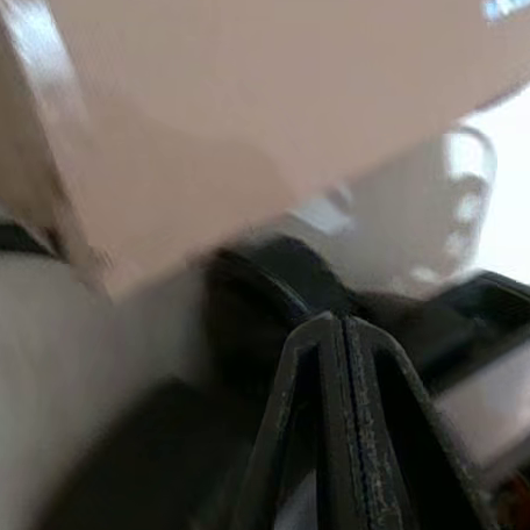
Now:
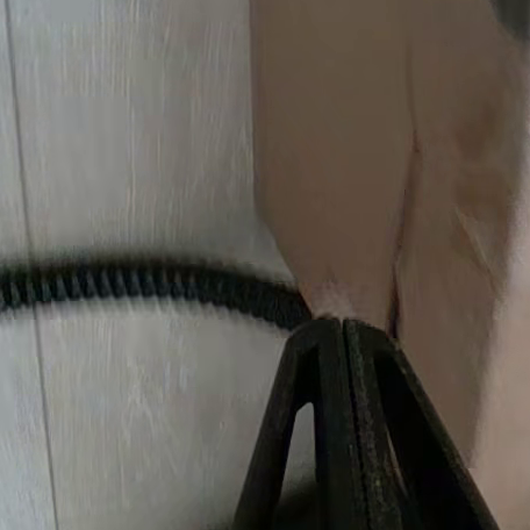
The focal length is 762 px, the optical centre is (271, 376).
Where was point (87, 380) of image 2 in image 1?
out of view
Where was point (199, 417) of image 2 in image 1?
[6, 376]
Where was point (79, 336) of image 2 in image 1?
out of view
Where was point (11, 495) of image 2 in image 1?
out of view
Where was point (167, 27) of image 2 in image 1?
out of view
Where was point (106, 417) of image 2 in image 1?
out of view
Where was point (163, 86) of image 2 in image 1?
out of view
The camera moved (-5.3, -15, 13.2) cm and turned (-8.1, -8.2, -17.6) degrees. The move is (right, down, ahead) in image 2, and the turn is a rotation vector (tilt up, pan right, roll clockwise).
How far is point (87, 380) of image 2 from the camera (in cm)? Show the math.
Same point in image 1: out of view, so can't triangulate
Depth ≈ 39.8 cm
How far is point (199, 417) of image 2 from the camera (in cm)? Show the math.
Same point in image 1: (6, 376)
Lens distortion: small
Without the rotation = (6, 376) rotated by (8.1, 8.2, 17.6) degrees = (147, 209)
Disparity in y = 209 − 417 = -208 px
Pixels from centre = 209 − 376 = -167 px
Depth = (focal length × move down − pixels from centre × move ahead) / disparity = (762 × (-15) − (-167) × 13.2) / (-208) = (-11430 − (-2204.4)) / (-208) = -9225.6 / (-208) = 44.4 cm
